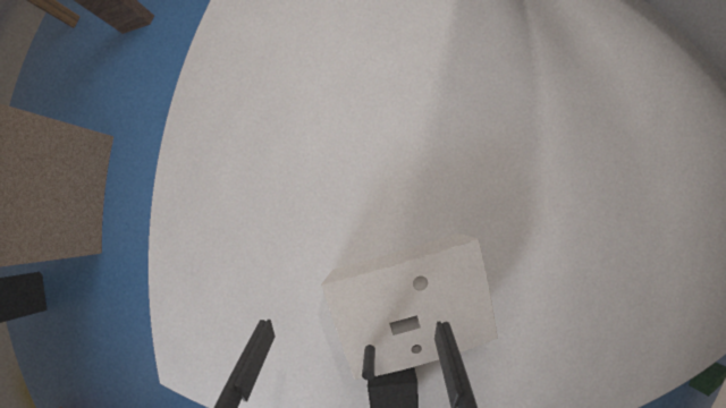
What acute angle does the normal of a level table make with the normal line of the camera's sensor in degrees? 3
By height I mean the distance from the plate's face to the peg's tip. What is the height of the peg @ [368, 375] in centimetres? 3.2
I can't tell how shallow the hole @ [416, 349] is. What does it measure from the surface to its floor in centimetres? 1.1
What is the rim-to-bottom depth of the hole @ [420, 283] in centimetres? 0.6
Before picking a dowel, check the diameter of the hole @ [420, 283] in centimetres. 1.0
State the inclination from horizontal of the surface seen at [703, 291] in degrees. 0
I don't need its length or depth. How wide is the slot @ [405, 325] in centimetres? 1.0
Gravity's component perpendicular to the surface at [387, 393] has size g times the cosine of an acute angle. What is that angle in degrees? 0
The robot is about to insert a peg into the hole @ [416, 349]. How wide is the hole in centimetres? 0.7
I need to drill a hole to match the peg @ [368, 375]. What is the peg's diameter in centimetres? 0.7
